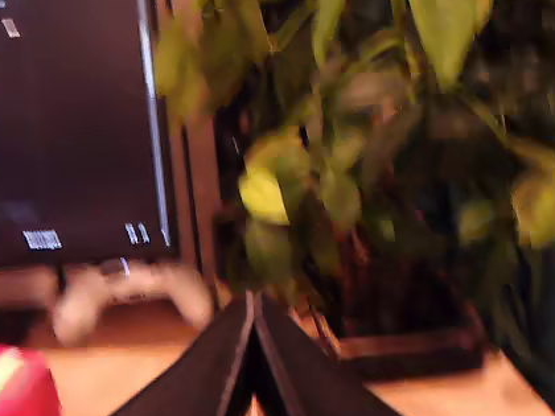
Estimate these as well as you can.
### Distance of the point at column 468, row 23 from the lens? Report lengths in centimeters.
Maybe 24.3 centimeters.

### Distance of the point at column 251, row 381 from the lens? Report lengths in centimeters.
Maybe 11.4 centimeters.

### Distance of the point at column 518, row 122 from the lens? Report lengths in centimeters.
Maybe 43.4 centimeters.

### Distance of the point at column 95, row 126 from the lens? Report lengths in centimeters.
Maybe 46.8 centimeters.

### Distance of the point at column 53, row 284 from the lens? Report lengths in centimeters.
Maybe 66.1 centimeters.

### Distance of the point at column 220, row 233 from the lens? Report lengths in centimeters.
Maybe 59.9 centimeters.

